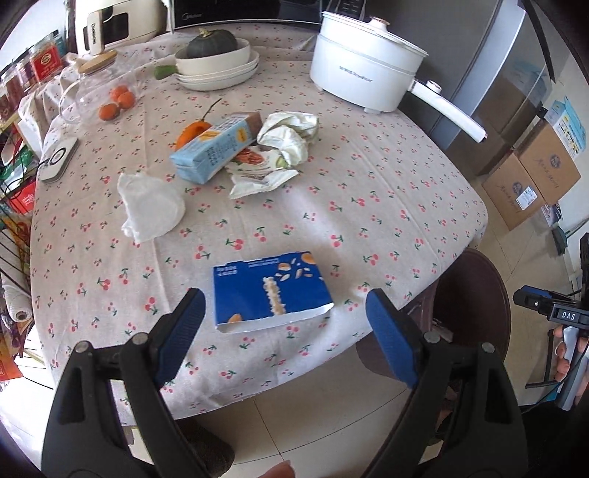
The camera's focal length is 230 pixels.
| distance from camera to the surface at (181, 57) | 0.306 metres |
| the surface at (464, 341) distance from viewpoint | 0.335 metres |
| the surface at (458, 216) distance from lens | 0.283 metres |
